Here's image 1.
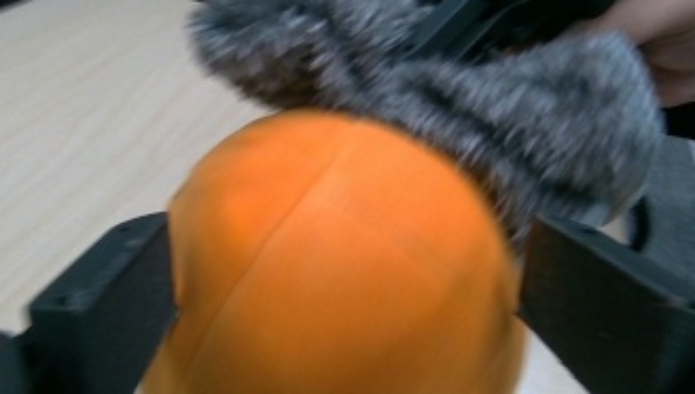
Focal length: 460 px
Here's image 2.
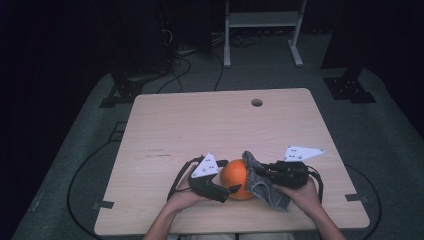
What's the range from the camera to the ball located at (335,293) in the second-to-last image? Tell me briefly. 8.4 cm from the camera.
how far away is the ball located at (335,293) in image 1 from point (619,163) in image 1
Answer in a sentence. That's roughly 8.6 cm.
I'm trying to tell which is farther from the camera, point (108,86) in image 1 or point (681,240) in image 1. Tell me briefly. Probably point (681,240) in image 1.
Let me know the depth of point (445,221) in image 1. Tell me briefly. About 9.9 cm from the camera.
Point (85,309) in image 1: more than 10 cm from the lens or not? no
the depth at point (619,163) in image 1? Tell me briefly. 12.4 cm, roughly.
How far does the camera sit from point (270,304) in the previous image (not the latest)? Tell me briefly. Maybe 8.4 cm.
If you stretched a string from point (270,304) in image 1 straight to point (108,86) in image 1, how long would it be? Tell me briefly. Somewhere around 35.3 cm.
